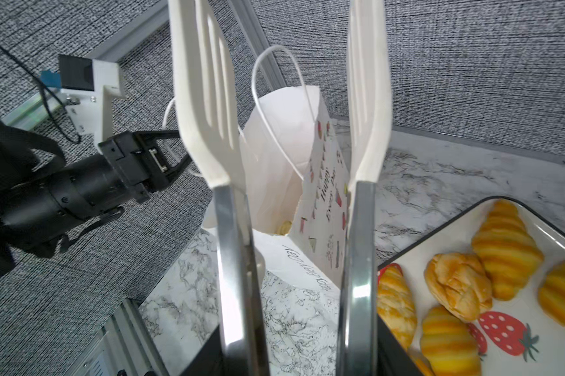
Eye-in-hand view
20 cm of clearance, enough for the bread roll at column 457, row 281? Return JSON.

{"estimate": true}

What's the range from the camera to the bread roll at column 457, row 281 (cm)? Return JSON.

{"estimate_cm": 32.5}

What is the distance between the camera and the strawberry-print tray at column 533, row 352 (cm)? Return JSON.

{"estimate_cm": 28.9}

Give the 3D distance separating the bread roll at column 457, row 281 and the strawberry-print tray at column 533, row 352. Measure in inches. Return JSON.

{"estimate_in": 4.3}

